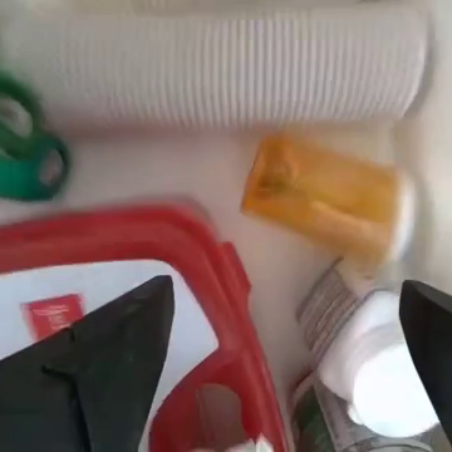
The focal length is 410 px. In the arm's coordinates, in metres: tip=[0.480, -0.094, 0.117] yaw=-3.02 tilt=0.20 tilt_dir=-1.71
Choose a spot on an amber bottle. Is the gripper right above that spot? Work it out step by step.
Amber bottle: at (323, 195)
Where the gripper would land: (267, 239)
Offset right in the picture: about 0.022 m
Offset up in the picture: about 0.024 m
Picture right, in the arm's axes = (cos(yaw), sin(yaw)) = (cos(-3.02), sin(-3.02)) = (-0.993, -0.121)
Picture up, in the arm's axes = (-sin(yaw), cos(yaw)) = (0.121, -0.993)
Move = offset right * picture right + offset up * picture up = 0.022 * (-0.993, -0.121) + 0.024 * (0.121, -0.993) = (-0.019, -0.026) m
Target = tip + move = (0.480, -0.094) + (-0.019, -0.026) = (0.461, -0.120) m
Length of the move = sqrt((-0.019)^2 + (-0.026)^2) = 0.032 m
Lined up (within 0.02 m)? 0.032 >= 0.02, so no
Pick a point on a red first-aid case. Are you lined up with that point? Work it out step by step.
Red first-aid case: at (123, 245)
Where the gripper would land: (267, 239)
Offset right in the picture: about -0.051 m
Offset up in the picture: about 0.012 m
Picture right, in the arm's axes = (cos(yaw), sin(yaw)) = (cos(-3.02), sin(-3.02)) = (-0.993, -0.121)
Picture up, in the arm's axes = (-sin(yaw), cos(yaw)) = (0.121, -0.993)
Move = offset right * picture right + offset up * picture up = -0.051 * (-0.993, -0.121) + 0.012 * (0.121, -0.993) = (0.052, -0.006) m
Target = tip + move = (0.480, -0.094) + (0.052, -0.006) = (0.532, -0.100) m
Length of the move = sqrt(0.052^2 + (-0.006)^2) = 0.052 m
Lined up (within 0.02 m)? 0.052 >= 0.02, so no
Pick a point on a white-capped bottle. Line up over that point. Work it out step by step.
White-capped bottle: at (386, 376)
Where the gripper would land: (267, 239)
Offset right in the picture: about 0.035 m
Offset up in the picture: about -0.036 m
Picture right, in the arm's axes = (cos(yaw), sin(yaw)) = (cos(-3.02), sin(-3.02)) = (-0.993, -0.121)
Picture up, in the arm's axes = (-sin(yaw), cos(yaw)) = (0.121, -0.993)
Move = offset right * picture right + offset up * picture up = 0.035 * (-0.993, -0.121) + (-0.036) * (0.121, -0.993) = (-0.039, 0.032) m
Target = tip + move = (0.480, -0.094) + (-0.039, 0.032) = (0.441, -0.062) m
Length of the move = sqrt((-0.039)^2 + 0.032^2) = 0.050 m
Lined up already (within 0.02 m)? 0.050 >= 0.02, so no
